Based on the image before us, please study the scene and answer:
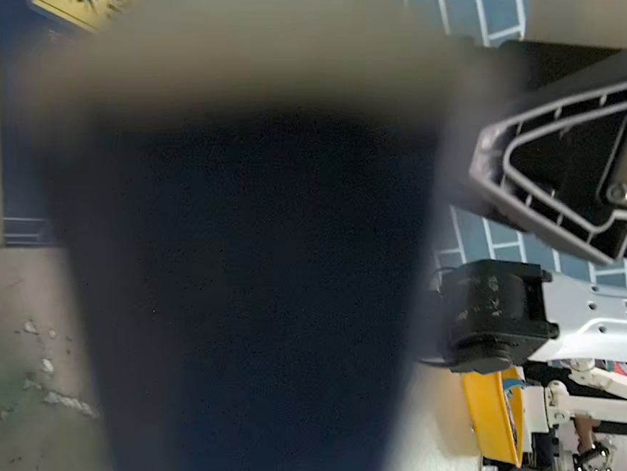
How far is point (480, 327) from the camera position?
42.1 cm

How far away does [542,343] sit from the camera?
16.29 inches

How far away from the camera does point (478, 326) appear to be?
16.65 inches

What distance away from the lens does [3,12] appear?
0.162m

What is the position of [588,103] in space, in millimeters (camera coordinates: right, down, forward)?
(87, -39, 170)

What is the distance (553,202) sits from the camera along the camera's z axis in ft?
0.555

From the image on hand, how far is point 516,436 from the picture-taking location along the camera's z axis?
0.937 metres

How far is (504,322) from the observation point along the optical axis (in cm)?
41.8

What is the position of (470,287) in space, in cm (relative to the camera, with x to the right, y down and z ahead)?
(13.2, 4.4, 44.1)

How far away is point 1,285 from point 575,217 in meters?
0.199

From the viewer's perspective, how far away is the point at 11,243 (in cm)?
16.1

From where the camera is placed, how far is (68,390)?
0.601ft

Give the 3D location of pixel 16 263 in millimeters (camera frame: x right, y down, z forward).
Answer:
(-112, 10, 169)
